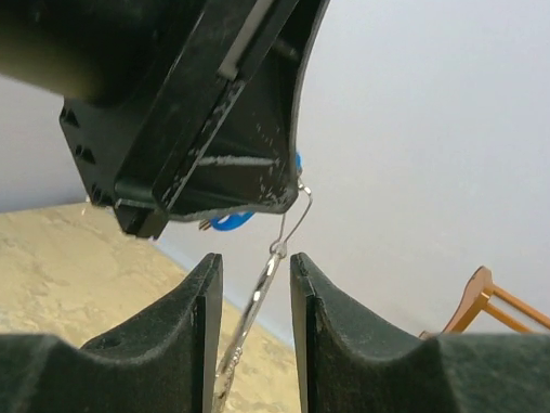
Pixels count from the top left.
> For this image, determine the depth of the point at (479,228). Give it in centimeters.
about 64.6 centimeters
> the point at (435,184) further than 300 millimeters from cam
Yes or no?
yes
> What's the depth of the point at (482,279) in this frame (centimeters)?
about 51.4 centimeters
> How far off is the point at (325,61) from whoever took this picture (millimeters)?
about 710 millimeters
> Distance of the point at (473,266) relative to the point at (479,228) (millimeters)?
about 59 millimeters
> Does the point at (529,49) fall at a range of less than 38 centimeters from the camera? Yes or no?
no
